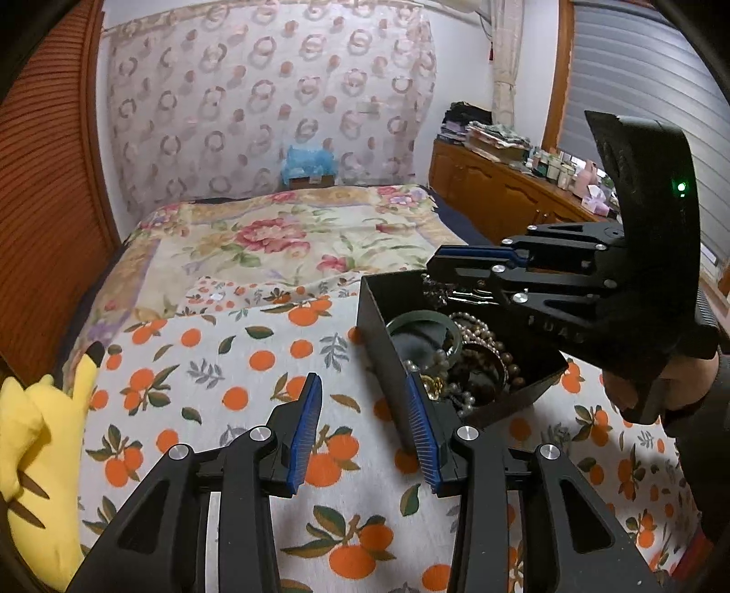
range to the spot at (353,513): 14.2 cm
depth at the spot at (296,470): 6.9 cm
true distance the spot at (560,382) to the spot at (292,512): 26.1 cm
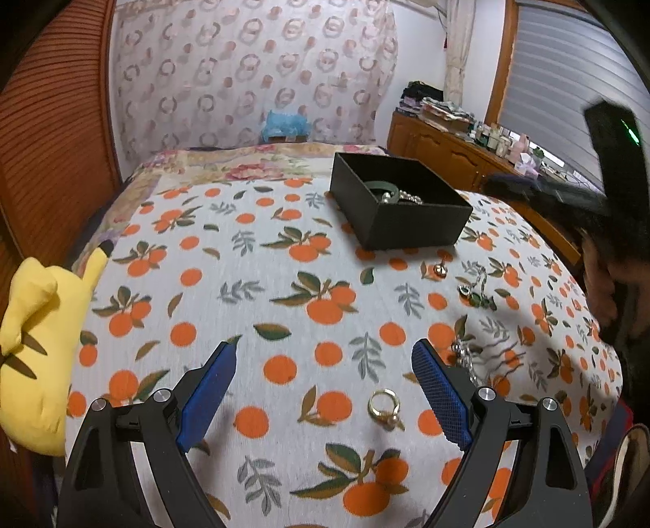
range to the spot at (264,260): 22.1 cm
depth at the spot at (410,341): 18.0 cm
true distance the spot at (356,490) to the spot at (363,241): 21.2 cm
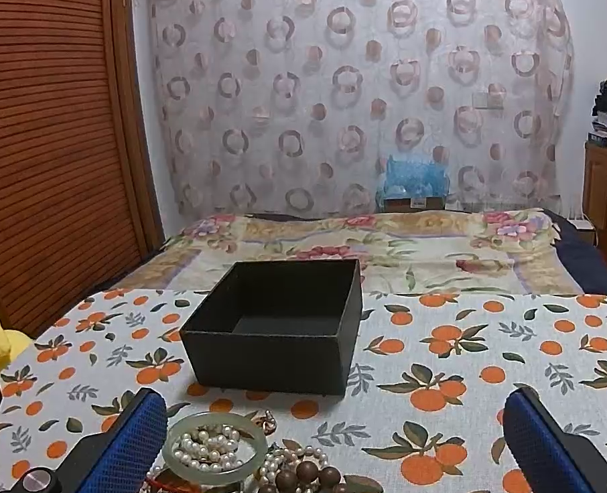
range to the spot at (522,29): 170.2 cm
depth at the spot at (232,437): 26.9 cm
true distance the spot at (222,293) to the spot at (522,29): 213.4 cm
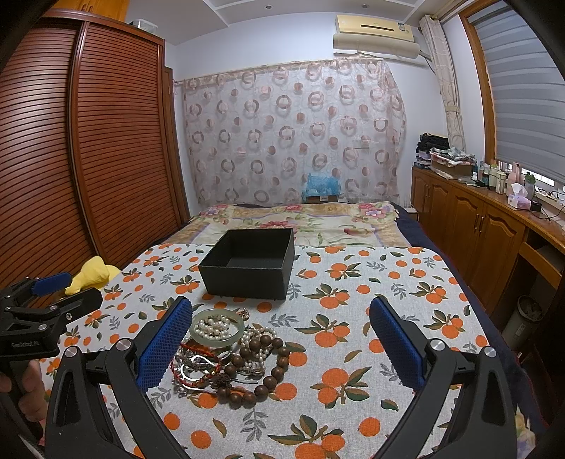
range to the spot at (196,101): 189.9 cm
depth at the spot at (274,167): 214.1 cm
true distance the spot at (244,173) to the spot at (279,255): 196.3 cm
